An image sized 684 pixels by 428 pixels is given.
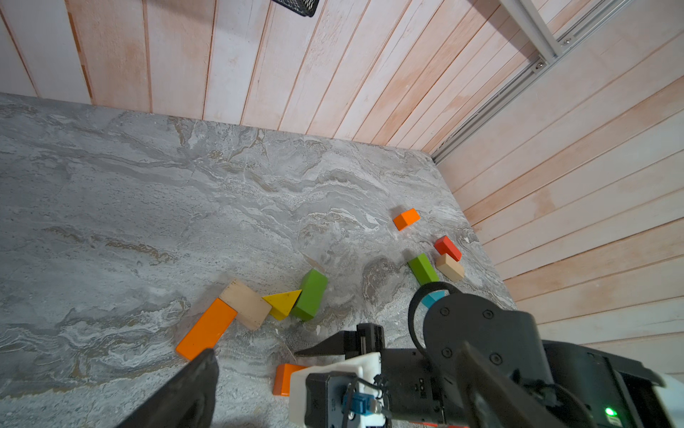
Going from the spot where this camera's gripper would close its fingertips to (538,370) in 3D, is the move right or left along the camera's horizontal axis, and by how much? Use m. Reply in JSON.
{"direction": "right", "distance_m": 0.119}

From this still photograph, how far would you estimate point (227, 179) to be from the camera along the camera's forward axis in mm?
383

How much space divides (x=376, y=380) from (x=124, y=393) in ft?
0.775

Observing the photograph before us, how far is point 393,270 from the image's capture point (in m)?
0.476

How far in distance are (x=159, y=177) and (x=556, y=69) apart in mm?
913

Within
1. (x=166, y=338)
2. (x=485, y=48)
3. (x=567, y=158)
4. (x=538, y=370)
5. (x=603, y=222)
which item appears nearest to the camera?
(x=538, y=370)

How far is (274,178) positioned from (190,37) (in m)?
0.212

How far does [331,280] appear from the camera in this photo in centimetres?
39.4

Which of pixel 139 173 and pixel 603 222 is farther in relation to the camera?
pixel 603 222

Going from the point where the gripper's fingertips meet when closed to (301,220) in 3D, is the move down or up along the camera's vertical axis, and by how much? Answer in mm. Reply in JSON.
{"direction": "up", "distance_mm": 48}

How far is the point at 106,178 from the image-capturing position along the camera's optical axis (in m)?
0.299

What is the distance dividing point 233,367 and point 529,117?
87.3 centimetres

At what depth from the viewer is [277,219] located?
395 mm

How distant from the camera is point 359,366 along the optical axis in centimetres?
17.7

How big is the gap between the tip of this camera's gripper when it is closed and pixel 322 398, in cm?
7.8

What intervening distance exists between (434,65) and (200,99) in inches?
18.79

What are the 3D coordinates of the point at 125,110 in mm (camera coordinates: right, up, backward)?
(-308, 149, -351)

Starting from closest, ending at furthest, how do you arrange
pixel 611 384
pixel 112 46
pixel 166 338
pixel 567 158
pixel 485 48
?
1. pixel 611 384
2. pixel 166 338
3. pixel 112 46
4. pixel 485 48
5. pixel 567 158

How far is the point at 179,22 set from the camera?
30.0 cm

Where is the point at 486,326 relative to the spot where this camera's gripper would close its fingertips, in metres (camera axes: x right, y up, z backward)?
(0.101, -0.017, -0.065)

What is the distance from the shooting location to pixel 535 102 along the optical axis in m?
0.653

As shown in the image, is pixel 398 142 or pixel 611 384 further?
pixel 398 142

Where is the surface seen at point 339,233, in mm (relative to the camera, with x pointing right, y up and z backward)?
(7, -26, -449)

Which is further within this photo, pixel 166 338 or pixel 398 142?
pixel 398 142

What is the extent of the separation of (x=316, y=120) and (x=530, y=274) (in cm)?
72.2

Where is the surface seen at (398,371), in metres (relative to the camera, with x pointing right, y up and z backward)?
(0.056, -0.127, -0.213)

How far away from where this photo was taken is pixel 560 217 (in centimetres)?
63.4
